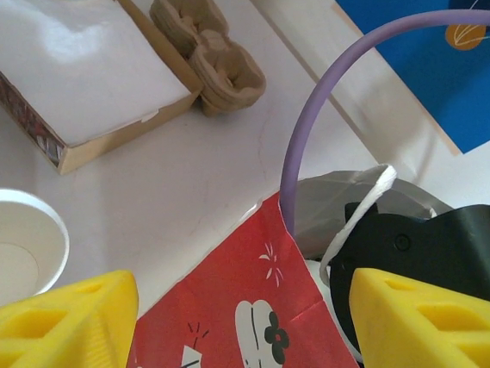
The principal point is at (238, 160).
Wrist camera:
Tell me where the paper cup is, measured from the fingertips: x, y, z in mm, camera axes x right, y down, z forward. (-212, 46, 205)
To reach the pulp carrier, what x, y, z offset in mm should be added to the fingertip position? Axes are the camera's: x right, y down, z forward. (-46, -191, 399)
